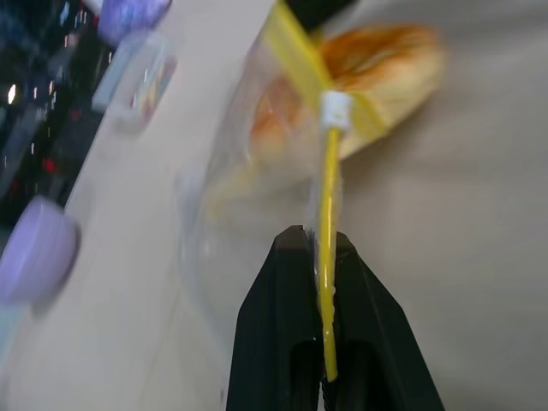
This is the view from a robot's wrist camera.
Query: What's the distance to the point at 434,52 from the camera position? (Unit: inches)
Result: The depth is 5.2 in.
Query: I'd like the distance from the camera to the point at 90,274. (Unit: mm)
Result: It's 362 mm away.
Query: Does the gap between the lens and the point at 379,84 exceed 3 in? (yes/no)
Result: Yes
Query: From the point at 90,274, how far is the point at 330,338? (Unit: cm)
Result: About 36.8 cm.
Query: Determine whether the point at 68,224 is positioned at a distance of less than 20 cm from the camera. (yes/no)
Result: No
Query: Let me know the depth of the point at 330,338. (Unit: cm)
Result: Maybe 6.3 cm.
